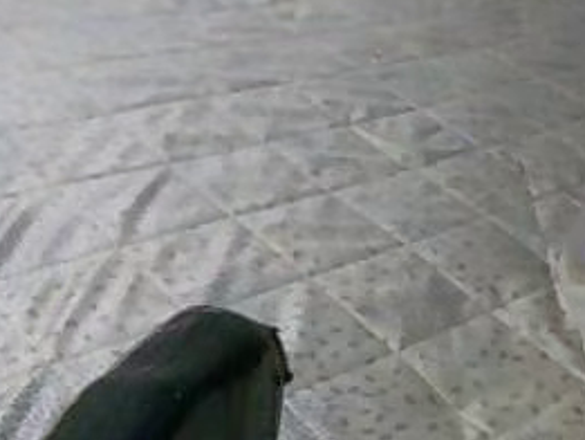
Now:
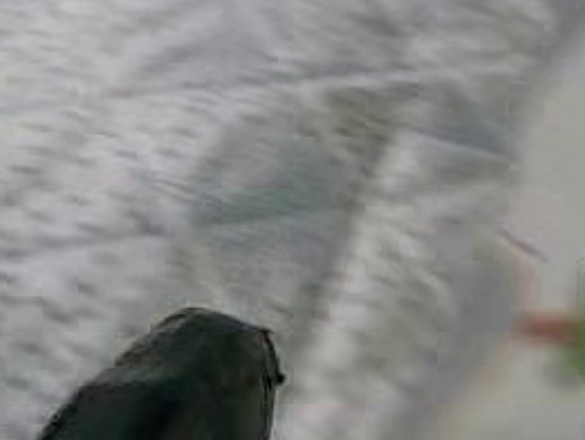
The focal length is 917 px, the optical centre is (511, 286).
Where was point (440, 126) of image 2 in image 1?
out of view
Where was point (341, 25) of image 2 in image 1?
[398, 415]
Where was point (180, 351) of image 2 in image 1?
on the gripper
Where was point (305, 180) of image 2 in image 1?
out of view
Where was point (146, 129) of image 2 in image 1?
out of view
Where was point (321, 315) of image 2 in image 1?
out of view
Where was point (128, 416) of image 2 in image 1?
on the gripper
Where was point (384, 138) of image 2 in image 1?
out of view
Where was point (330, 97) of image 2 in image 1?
out of view
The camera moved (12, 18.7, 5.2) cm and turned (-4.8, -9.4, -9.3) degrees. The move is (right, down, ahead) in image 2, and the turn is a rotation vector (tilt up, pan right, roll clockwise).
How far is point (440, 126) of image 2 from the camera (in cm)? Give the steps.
In image 1: out of view, so can't triangulate
Estimated depth: about 51.5 cm
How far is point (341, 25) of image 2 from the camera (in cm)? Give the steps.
In image 1: (398, 415)
Lens distortion: small
Corrected for the turn = (398, 415) rotated by (4.8, 9.4, 9.3) degrees = (536, 329)
Parallax in y = 329 - 25 = 304 px
Pixels from centre = 329 - 286 = 43 px
Depth = (focal length * move down - pixels from centre * move ahead) / parallax = (917 * 18.7 - 43 * 5.2) / 304 = (17147.9 - 223.6) / 304 = 16924.3 / 304 = 55.7 cm
